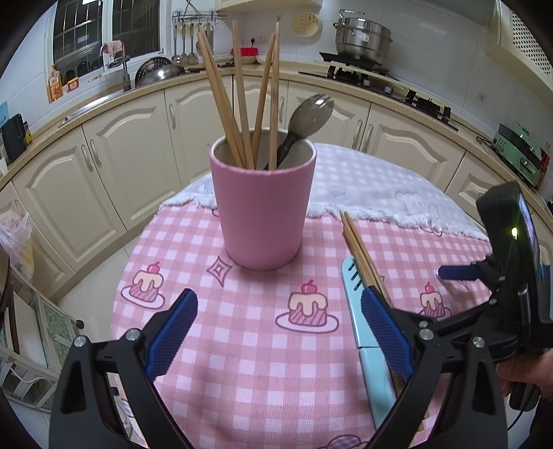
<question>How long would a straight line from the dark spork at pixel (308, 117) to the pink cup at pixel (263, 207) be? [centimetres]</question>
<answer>8.6 centimetres</answer>
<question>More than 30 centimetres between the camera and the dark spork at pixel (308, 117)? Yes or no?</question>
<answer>no</answer>
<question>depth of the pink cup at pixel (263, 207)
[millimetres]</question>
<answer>144 millimetres</answer>
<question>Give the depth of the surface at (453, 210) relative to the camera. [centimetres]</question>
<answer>29.4 centimetres</answer>
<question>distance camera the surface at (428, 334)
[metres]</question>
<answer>0.062 metres</answer>
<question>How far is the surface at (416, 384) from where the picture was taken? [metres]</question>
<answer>0.042 metres</answer>
